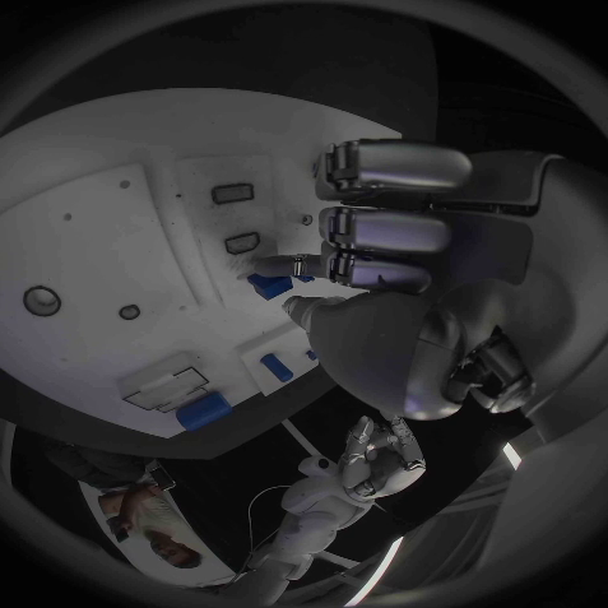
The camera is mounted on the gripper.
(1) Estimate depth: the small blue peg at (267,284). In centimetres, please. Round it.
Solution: 13 centimetres.
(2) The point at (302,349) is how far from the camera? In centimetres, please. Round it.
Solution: 25 centimetres.
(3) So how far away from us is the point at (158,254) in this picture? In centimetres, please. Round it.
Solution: 9 centimetres.
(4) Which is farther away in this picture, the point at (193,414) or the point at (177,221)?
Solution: The point at (193,414).
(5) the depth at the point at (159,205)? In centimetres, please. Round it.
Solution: 8 centimetres.
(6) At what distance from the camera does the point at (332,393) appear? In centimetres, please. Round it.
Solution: 109 centimetres.
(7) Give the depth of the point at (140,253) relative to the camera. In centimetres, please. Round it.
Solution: 8 centimetres.
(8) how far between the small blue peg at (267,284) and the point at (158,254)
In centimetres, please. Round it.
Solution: 6 centimetres.
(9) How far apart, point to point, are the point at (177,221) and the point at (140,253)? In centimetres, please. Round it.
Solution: 3 centimetres.
